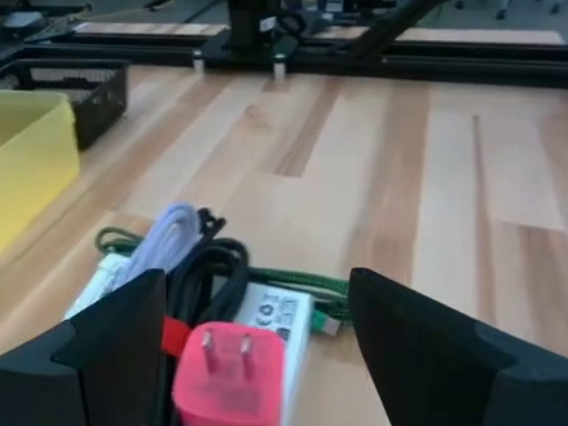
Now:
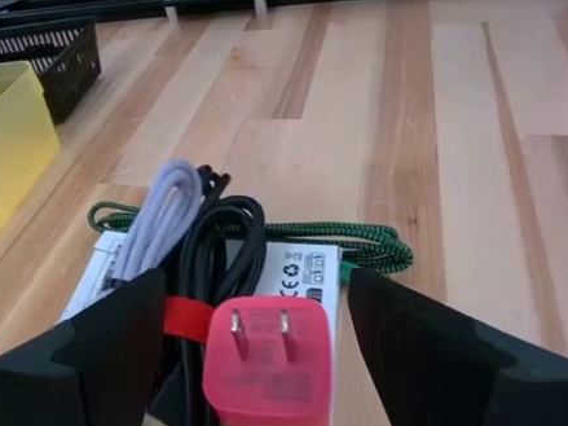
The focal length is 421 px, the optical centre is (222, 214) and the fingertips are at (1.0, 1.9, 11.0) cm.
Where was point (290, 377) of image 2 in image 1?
[244, 391]
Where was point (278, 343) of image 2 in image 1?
[239, 363]
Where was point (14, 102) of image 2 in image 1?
[47, 129]
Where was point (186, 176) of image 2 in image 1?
[187, 216]
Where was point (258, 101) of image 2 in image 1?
[263, 157]
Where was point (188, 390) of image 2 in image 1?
[161, 396]
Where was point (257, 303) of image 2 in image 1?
[228, 328]
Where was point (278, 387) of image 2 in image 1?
[234, 399]
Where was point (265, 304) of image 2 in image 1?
[236, 331]
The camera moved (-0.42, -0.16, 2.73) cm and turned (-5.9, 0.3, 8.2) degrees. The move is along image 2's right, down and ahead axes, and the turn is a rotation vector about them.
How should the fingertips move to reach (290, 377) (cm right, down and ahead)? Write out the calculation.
Match in image 1: (244, 391)
Lens distortion: small
Corrected for the turn = (244, 391) rotated by (5.9, -0.3, -8.2) degrees = (262, 337)
Shift in y = 337 - 377 = -40 px
Pixels from centre = 337 - 214 = 123 px
Depth = (focal length * move down - pixels from centre * move ahead) / shift = (421 * (-0.16) - 123 * 2.73) / (-40) = (-67.36 - 335.79) / (-40) = -403.15 / (-40) = 10.1 cm
Right of the camera = (x - centre x) * depth / focal length = (290 - 222) * 10.1 / 421 = 1.6 cm
Down from the camera = (y - centre y) * depth / focal length = (377 - 214) * 10.1 / 421 = 3.9 cm
From the fingertips = (right, down, depth) - fingertips = (1.6, 3.9, 10.1) - (1.0, 1.9, 11.0) = (0.6, 2.0, -0.9) cm
Between the fingers? maybe
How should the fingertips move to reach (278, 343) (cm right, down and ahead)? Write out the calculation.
Match in image 1: (239, 363)
Lens distortion: small
Corrected for the turn = (239, 363) rotated by (5.9, -0.3, -8.2) degrees = (254, 312)
Shift in y = 312 - 343 = -31 px
Pixels from centre = 312 - 214 = 98 px
Depth = (focal length * move down - pixels from centre * move ahead) / shift = (421 * (-0.16) - 98 * 2.73) / (-31) = (-67.36 - 267.54) / (-31) = -334.9 / (-31) = 10.8 cm
Right of the camera = (x - centre x) * depth / focal length = (278 - 222) * 10.8 / 421 = 1.4 cm
Down from the camera = (y - centre y) * depth / focal length = (343 - 214) * 10.8 / 421 = 3.3 cm
From the fingertips = (right, down, depth) - fingertips = (1.4, 3.3, 10.8) - (1.0, 1.9, 11.0) = (0.4, 1.4, -0.2) cm
Between the fingers? maybe
